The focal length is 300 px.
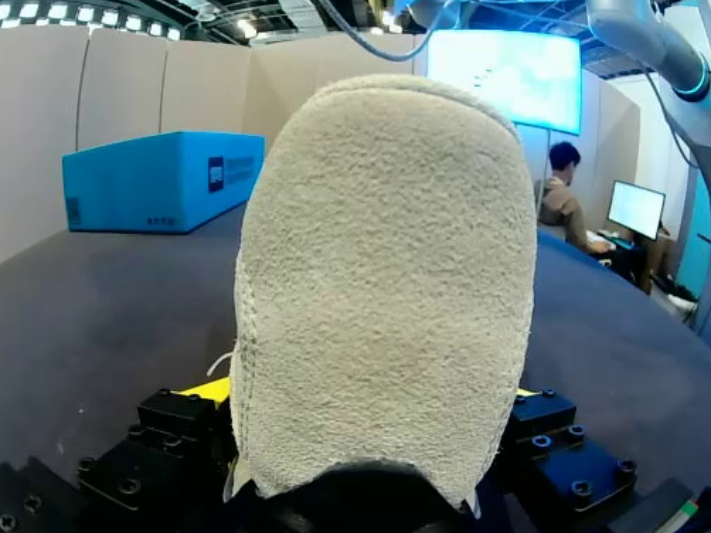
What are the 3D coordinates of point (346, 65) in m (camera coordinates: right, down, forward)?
(-0.076, -1.581, 1.987)

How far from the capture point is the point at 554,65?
3.904ft

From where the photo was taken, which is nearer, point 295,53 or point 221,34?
point 295,53

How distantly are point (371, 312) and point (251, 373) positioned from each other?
0.089 ft

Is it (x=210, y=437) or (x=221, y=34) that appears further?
(x=221, y=34)

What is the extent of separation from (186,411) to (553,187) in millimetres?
1964

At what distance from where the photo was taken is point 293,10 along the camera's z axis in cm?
352.4

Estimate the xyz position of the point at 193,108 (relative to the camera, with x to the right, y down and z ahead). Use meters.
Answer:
(-1.345, -1.301, 1.965)

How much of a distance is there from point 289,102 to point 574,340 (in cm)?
258.1

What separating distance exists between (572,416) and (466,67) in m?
2.112

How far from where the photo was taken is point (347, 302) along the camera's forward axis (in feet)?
0.171

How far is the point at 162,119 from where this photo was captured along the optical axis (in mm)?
1795

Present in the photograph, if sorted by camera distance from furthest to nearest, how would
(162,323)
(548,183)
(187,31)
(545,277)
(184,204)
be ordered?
(187,31)
(548,183)
(184,204)
(545,277)
(162,323)

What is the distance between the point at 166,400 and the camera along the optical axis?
0.065m

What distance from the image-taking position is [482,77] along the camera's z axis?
1.517 meters

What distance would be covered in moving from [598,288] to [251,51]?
3.010 m

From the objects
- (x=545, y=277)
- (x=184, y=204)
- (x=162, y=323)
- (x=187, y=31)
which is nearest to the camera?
(x=162, y=323)

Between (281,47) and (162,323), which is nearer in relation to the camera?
(162,323)

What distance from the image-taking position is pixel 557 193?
1.467m

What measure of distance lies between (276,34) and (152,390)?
5720 mm

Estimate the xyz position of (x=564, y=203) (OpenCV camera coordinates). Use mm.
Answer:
(1240, -372, 1440)

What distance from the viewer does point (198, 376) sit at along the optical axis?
0.140m

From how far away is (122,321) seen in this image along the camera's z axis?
17.0 cm
